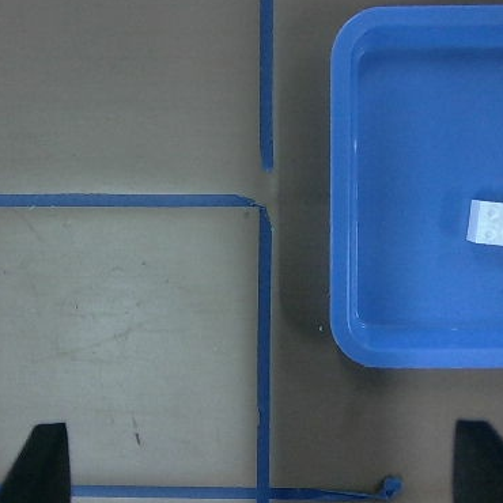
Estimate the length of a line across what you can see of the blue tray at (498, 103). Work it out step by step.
True size ≈ 26.3 cm
Edge pixels: (488, 7), (488, 366)
Size in pixels = 366 - 7 = 359 px
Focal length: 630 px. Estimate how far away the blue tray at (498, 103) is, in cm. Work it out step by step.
Distance from the camera = focal length · true size / size in pixels = 630 · 26.3 / 359 = 46.2 cm
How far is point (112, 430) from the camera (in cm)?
51.6
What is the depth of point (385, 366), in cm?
47.3
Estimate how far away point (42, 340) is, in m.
0.513
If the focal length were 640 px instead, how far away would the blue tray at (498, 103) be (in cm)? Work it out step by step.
Distance from the camera = focal length · true size / size in pixels = 640 · 26.3 / 359 = 46.9 cm
